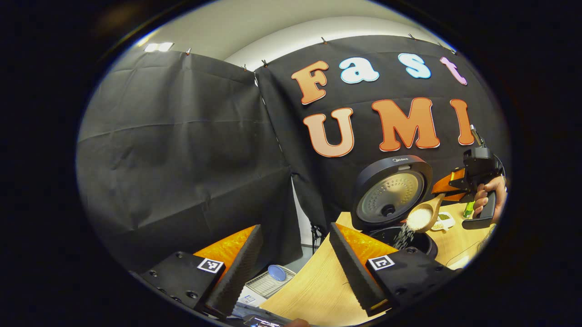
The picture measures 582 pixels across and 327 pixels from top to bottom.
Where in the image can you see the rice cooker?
(402, 238)

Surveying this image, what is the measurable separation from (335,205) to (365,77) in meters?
1.013

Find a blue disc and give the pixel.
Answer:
[278,273]

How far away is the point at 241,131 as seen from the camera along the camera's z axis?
2.517 feet

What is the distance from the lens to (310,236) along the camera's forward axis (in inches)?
48.28

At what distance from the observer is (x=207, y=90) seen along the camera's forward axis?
1.882 feet

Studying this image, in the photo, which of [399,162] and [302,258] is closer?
[399,162]

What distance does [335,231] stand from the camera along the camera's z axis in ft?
0.406

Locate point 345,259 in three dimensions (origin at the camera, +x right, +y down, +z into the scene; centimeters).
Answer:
(4.2, 8.6, 8.5)

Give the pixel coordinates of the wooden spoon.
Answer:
(423, 217)

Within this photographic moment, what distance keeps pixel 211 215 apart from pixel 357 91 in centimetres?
101.9

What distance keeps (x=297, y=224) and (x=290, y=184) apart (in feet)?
1.457

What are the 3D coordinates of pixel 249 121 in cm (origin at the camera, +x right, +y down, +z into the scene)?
(-26.3, -29.7, 84.3)

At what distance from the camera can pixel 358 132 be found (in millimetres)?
736

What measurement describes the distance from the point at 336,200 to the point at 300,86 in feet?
3.130

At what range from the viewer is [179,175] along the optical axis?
1.435 ft

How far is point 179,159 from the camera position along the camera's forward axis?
17.46 inches

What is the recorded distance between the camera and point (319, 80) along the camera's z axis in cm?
77.1

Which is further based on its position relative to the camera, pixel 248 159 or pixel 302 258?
pixel 302 258

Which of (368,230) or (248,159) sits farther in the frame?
(248,159)
